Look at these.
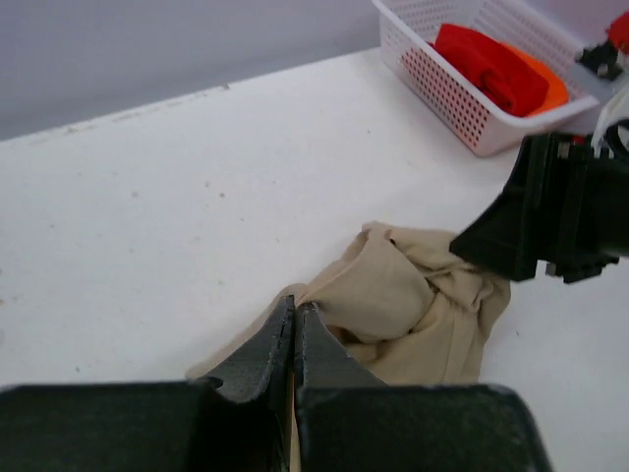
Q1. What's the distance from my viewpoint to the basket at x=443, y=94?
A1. 576 millimetres

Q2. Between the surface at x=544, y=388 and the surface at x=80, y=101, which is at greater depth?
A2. the surface at x=80, y=101

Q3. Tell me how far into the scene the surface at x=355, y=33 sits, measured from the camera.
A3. 700 millimetres

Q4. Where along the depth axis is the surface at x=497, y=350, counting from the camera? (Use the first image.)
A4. 423 millimetres

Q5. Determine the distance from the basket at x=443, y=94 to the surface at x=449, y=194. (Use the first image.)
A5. 160 millimetres

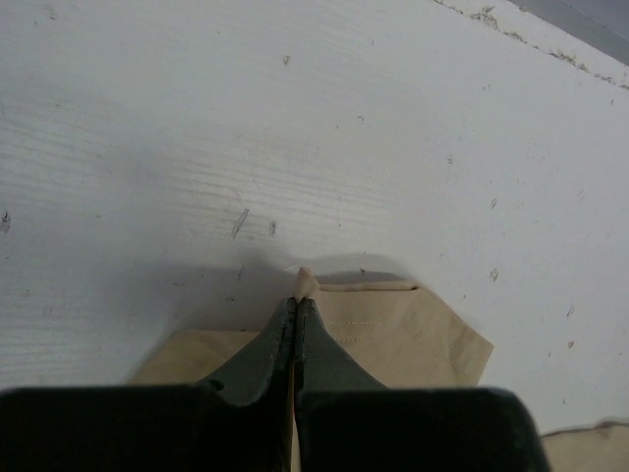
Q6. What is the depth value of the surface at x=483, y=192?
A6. 231 millimetres

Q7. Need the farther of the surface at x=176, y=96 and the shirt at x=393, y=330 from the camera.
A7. the shirt at x=393, y=330

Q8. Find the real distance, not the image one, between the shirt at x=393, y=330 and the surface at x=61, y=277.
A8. 160 millimetres

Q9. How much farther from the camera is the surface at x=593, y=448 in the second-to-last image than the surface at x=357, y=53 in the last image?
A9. 193 millimetres

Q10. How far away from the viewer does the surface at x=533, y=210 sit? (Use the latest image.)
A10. 252 millimetres

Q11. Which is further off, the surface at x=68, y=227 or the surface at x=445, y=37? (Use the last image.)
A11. the surface at x=445, y=37

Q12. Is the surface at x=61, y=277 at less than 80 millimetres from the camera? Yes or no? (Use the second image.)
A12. no

